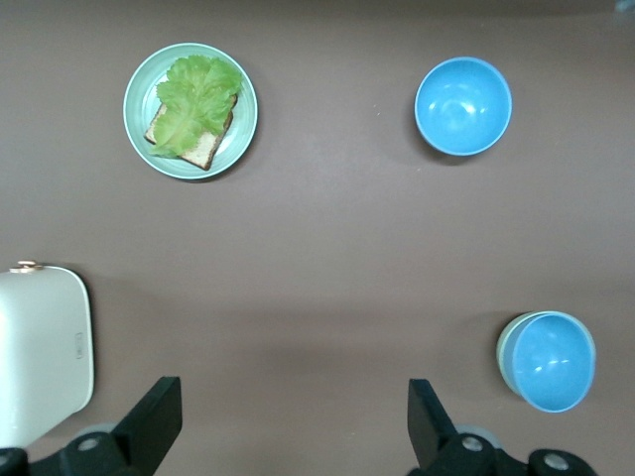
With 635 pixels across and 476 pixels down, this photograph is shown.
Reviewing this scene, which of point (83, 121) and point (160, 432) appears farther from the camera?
point (83, 121)

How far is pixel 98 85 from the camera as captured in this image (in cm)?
59.6

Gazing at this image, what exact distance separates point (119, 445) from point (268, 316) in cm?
50.2

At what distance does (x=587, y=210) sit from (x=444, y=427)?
618 millimetres

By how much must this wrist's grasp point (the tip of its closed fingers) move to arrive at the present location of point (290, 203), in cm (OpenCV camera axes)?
(-3.7, -12.2, 43.5)

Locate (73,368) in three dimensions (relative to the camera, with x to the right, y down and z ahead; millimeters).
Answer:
(-361, 185, 558)

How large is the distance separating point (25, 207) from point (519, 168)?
78.1cm

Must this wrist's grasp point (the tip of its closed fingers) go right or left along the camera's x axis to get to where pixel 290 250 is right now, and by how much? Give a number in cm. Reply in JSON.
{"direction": "left", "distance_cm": 3.7}

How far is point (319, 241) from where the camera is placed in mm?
601

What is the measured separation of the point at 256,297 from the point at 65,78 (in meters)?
0.45

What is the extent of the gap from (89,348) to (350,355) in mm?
409

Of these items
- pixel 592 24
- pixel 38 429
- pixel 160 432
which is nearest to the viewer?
pixel 160 432

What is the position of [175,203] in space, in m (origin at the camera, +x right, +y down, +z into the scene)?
(-0.229, -0.060, 0.603)

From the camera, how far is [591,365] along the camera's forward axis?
537 millimetres

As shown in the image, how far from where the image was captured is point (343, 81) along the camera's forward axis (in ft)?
1.93

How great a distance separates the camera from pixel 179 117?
0.56 metres

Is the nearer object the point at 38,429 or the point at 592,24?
the point at 38,429

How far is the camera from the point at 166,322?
610mm

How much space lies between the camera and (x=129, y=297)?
2.002ft

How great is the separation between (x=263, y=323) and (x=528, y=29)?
60.9cm

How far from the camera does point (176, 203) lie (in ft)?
1.98

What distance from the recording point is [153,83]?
588mm

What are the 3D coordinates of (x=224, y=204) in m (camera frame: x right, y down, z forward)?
(-0.150, -0.059, 0.601)

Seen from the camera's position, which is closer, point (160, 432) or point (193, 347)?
point (160, 432)

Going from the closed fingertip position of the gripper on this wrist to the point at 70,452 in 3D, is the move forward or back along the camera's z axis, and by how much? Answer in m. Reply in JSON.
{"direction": "back", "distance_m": 0.064}

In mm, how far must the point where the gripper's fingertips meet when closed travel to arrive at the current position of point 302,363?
465

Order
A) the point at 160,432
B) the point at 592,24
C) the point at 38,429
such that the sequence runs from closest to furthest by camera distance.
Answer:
1. the point at 160,432
2. the point at 38,429
3. the point at 592,24
